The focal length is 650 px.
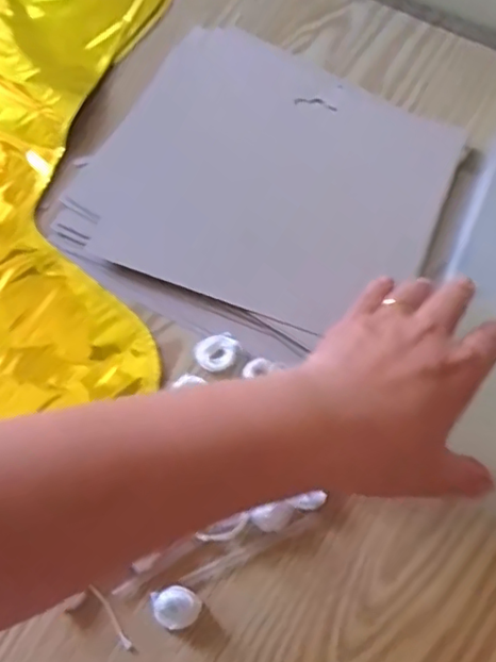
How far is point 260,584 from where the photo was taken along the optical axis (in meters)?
0.32

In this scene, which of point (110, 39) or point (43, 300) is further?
point (110, 39)

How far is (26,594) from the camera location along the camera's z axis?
0.22m

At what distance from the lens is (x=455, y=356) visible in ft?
0.97

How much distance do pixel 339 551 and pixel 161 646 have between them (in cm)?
10.2

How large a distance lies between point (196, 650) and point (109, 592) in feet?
0.17

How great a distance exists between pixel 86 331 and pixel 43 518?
18.9cm

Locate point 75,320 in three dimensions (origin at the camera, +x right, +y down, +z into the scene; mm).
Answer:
(-104, -6, 387)

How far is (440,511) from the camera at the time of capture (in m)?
0.34

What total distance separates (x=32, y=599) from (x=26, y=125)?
34.2cm

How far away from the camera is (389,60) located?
47.1 cm

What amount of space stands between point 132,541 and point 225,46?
1.179ft

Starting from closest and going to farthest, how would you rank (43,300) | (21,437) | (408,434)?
(21,437) → (408,434) → (43,300)

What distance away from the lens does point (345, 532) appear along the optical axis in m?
0.34

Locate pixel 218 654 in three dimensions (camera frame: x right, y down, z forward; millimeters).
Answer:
(-14, 160, 311)

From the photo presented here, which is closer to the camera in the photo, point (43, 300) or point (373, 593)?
point (373, 593)

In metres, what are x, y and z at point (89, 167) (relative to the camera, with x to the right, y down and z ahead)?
(-0.104, -0.107, 0.429)

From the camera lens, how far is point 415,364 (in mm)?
287

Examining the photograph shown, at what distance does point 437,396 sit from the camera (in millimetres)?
285

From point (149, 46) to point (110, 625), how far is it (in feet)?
1.29

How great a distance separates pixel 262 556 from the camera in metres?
0.33

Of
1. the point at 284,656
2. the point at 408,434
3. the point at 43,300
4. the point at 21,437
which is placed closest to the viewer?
the point at 21,437

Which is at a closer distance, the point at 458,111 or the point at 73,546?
the point at 73,546
